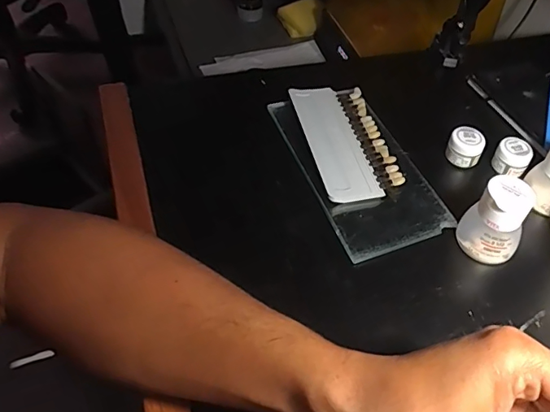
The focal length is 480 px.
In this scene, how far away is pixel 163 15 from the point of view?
3.872ft

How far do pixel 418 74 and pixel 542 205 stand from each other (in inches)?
9.60

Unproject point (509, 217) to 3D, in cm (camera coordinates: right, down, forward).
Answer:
(18.1, 0.9, 34.0)

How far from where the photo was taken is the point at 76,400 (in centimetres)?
111.5

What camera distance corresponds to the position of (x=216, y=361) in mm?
260

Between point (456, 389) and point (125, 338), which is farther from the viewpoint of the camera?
point (125, 338)

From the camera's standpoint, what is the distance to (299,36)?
93.9cm

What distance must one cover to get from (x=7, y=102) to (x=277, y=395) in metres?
1.708

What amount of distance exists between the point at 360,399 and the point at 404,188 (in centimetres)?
22.8

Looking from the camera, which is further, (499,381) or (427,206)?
(427,206)

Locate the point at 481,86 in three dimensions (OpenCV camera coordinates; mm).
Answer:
(239, -138, 510)

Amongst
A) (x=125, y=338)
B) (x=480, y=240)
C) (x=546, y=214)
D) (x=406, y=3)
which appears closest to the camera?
(x=125, y=338)

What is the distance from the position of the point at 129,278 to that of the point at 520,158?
0.346 metres

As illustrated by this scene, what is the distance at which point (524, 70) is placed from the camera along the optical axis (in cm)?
51.2

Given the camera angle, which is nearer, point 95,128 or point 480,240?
point 480,240

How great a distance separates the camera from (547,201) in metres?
0.394

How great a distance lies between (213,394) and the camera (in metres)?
0.269

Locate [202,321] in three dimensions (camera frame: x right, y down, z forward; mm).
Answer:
(-35, 60, 267)

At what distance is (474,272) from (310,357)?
0.649 ft

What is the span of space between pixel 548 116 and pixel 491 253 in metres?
0.202

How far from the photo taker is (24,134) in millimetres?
1749

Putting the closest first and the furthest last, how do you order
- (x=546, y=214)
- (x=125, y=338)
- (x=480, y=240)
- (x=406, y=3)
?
(x=125, y=338) < (x=480, y=240) < (x=546, y=214) < (x=406, y=3)

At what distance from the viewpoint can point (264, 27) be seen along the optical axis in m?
1.179
